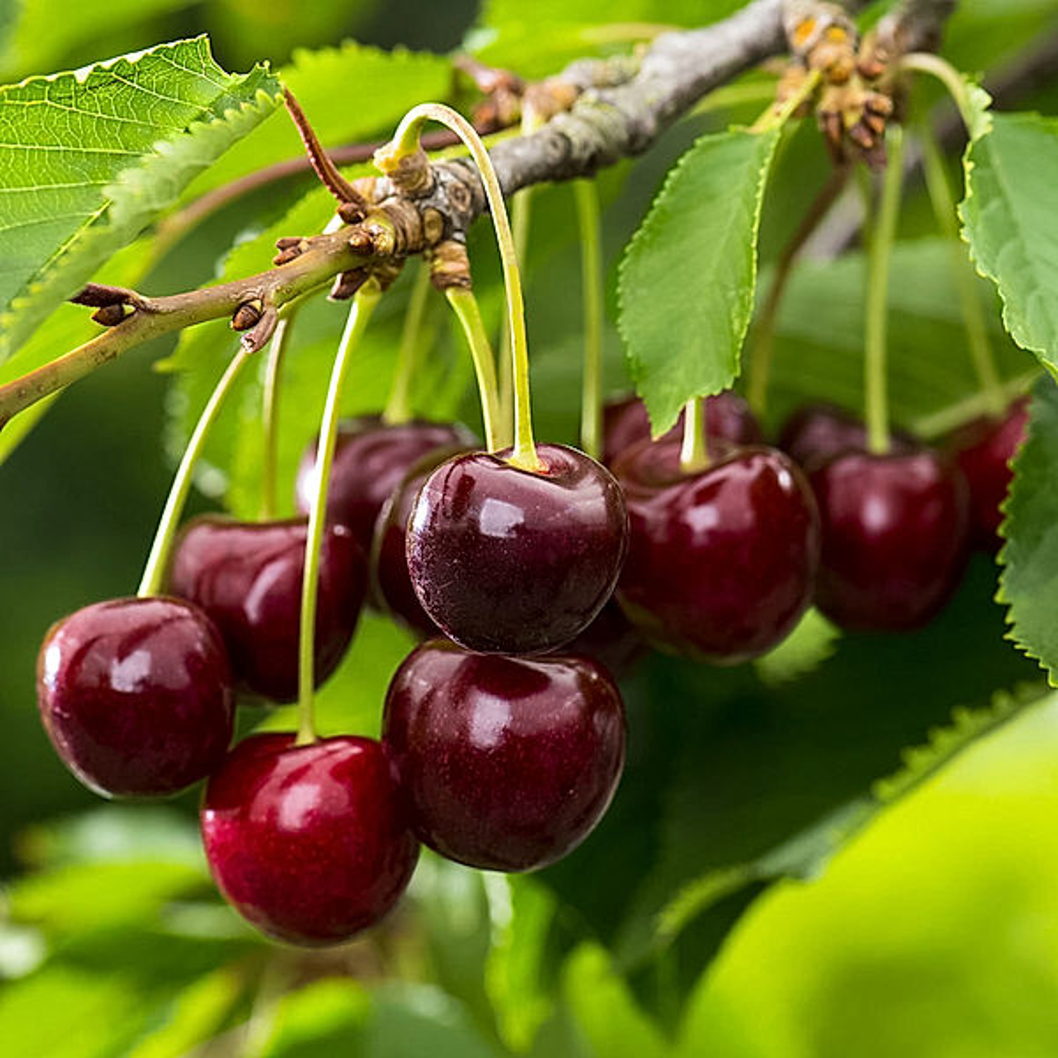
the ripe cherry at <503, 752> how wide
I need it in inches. ~1.0 in.
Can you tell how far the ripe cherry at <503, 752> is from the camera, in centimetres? ~24.2 cm.
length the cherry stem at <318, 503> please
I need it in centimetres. ~5.0 cm.
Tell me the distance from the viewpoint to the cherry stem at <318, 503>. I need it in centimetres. ~25.6 cm.
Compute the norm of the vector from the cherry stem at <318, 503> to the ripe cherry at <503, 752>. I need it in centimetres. ~3.5 cm.
